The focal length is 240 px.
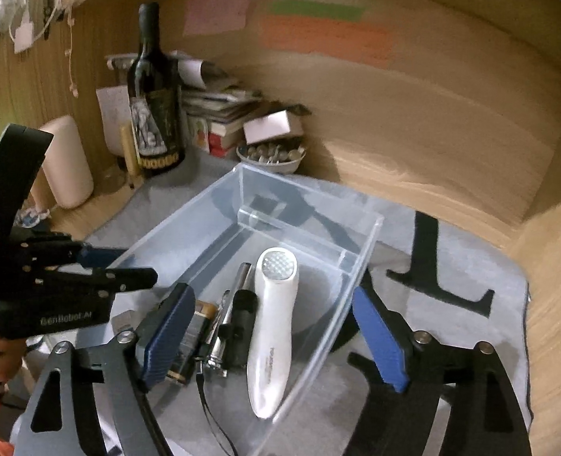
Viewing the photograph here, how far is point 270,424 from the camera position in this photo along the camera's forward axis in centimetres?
14.2

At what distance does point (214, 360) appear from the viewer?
0.523 feet

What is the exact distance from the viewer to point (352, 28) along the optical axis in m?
0.251

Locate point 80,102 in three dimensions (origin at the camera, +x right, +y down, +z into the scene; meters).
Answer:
(-0.356, -0.225, 0.281)

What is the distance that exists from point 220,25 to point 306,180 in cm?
33.1

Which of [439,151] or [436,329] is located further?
[439,151]

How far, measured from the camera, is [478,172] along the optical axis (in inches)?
11.21

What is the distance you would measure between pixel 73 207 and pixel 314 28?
1.609ft

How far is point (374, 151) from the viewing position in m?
0.360

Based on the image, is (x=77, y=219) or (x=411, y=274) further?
(x=77, y=219)

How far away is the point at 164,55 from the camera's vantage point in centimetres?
23.9

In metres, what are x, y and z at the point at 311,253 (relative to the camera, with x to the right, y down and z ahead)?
(0.035, 0.029, 0.275)

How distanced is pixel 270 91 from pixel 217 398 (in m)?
0.431

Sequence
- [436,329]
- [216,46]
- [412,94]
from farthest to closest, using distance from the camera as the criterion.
[216,46]
[412,94]
[436,329]

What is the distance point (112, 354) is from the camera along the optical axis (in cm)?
5.9

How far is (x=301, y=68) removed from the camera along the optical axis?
32.7 centimetres

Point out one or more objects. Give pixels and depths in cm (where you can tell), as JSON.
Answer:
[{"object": "cream cylinder", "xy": [67, 161], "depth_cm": 26.4}, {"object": "grey cloth", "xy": [456, 331], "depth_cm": 20.3}, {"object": "white box", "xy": [269, 125], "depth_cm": 33.4}, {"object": "wine bottle", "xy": [157, 98], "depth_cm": 25.4}, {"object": "strap", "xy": [207, 406], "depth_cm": 14.7}, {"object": "clear plastic bin", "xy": [358, 257]}]

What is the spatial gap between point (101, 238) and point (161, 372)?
279mm
